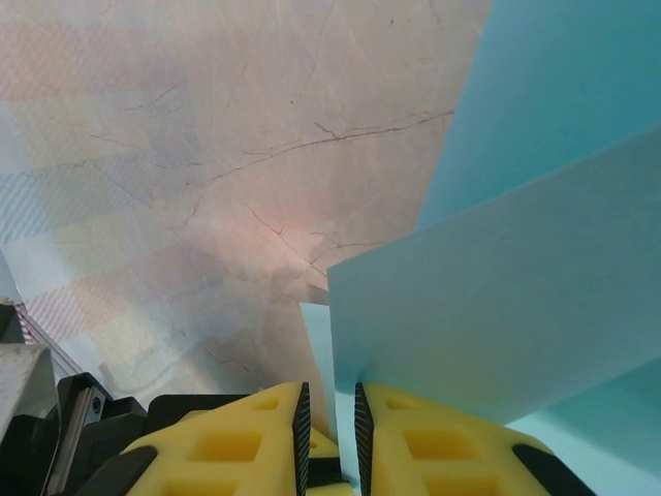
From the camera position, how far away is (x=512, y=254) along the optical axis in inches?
3.00

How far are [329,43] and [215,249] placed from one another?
9.1cm

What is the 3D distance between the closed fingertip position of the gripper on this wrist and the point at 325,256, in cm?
4.1

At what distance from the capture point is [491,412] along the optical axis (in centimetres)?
9.0

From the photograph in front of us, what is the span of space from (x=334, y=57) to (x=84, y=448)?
139 millimetres

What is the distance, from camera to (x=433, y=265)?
0.086 metres

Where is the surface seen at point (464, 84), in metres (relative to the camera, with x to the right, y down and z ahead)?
(0.026, -0.031, 0.076)

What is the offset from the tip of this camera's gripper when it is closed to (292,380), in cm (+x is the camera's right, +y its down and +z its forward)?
(-1.4, 1.5, 6.1)

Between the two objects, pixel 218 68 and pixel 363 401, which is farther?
pixel 218 68

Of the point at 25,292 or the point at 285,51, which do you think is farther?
the point at 25,292

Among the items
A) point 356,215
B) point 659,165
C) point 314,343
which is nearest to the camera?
point 659,165

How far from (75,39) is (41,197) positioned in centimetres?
16.5

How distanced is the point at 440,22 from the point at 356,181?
0.039m

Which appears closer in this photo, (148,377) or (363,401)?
(363,401)

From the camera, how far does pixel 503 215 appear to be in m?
0.076

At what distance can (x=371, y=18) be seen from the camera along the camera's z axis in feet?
0.274

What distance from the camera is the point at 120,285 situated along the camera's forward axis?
0.245 meters

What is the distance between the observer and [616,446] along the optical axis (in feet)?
0.265

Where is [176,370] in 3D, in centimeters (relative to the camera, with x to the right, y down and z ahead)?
(-8.7, 7.0, 23.4)

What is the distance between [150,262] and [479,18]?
0.182m

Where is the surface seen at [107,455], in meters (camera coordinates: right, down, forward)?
(-0.069, 0.065, 0.127)

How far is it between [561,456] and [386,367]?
43 millimetres

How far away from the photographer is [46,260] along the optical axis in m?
0.351

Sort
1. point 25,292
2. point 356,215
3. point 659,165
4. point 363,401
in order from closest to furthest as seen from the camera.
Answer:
point 659,165 → point 363,401 → point 356,215 → point 25,292

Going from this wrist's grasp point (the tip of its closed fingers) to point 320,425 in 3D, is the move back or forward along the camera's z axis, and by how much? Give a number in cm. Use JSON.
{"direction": "forward", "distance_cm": 6.0}

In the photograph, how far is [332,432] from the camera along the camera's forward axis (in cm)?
14.9

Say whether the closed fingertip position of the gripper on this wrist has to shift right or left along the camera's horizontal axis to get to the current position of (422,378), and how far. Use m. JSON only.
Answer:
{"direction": "right", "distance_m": 0.021}
